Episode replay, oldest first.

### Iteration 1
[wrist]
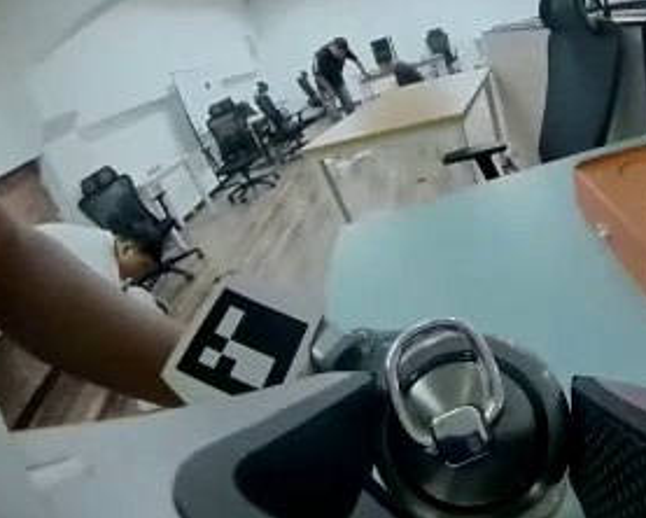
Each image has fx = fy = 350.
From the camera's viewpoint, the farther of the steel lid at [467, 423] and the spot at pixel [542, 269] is the spot at pixel [542, 269].

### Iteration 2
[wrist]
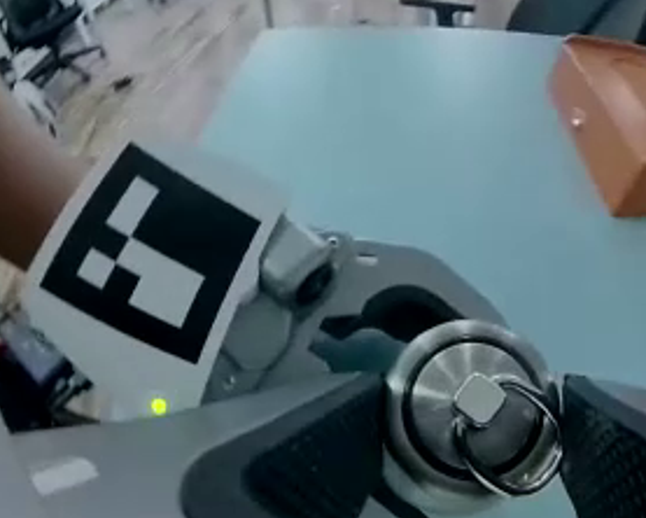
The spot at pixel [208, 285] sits 13 cm from the camera.

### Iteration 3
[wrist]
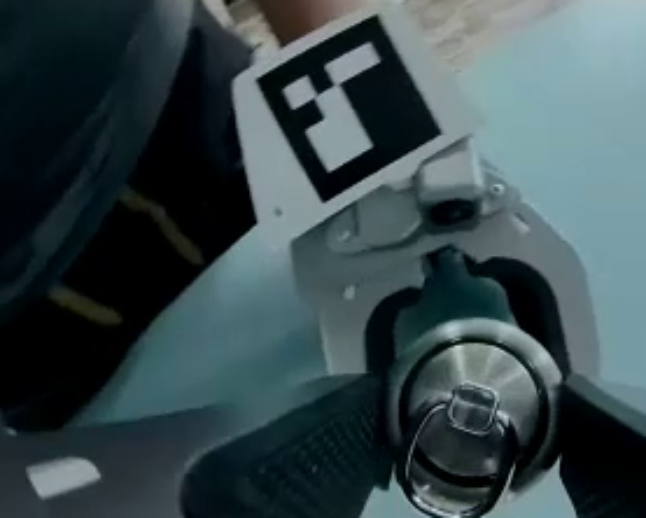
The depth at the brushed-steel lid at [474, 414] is 8 cm.
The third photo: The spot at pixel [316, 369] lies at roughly 25 cm from the camera.
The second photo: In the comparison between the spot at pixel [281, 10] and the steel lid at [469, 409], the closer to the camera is the steel lid at [469, 409].
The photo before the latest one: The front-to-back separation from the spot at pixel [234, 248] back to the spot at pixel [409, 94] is 27 cm.
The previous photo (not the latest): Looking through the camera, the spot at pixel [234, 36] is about 239 cm away.
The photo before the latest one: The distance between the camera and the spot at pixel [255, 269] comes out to 13 cm.
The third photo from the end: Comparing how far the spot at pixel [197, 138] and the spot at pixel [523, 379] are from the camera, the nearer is the spot at pixel [523, 379].
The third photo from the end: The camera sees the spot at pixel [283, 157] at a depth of 501 cm.
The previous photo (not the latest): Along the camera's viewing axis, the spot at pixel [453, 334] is 11 cm out.
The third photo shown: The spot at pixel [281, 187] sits 14 cm from the camera.
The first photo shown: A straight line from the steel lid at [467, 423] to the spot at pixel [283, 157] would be 517 cm long.
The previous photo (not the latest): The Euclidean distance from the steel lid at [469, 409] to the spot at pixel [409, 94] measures 40 cm.
